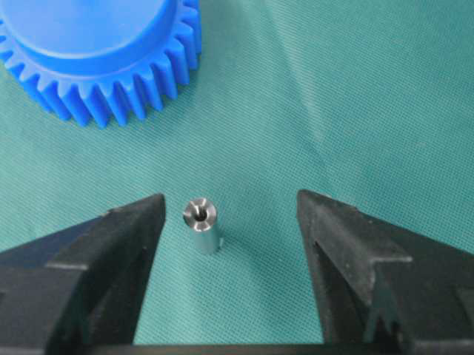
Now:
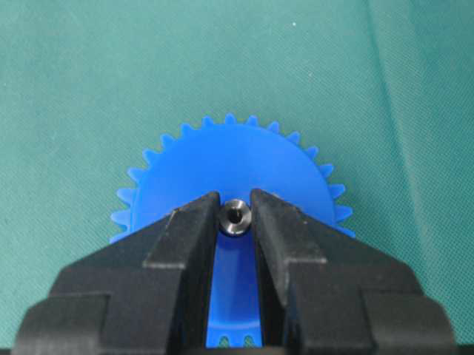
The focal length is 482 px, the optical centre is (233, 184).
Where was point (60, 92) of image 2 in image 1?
out of view
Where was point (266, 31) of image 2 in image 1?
out of view
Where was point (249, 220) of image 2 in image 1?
moved
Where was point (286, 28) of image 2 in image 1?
out of view
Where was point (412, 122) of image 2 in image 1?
out of view
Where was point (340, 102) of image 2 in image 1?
out of view
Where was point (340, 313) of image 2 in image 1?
on the gripper
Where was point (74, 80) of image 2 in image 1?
out of view
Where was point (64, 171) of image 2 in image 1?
out of view
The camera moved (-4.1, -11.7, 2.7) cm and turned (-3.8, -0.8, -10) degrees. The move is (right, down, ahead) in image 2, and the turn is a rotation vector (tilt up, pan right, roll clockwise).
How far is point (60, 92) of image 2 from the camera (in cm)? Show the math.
In image 1: out of view, so can't triangulate
Depth by eye ≈ 21.4 cm
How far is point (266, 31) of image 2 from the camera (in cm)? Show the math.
In image 1: out of view, so can't triangulate
Depth by eye ≈ 22.4 cm
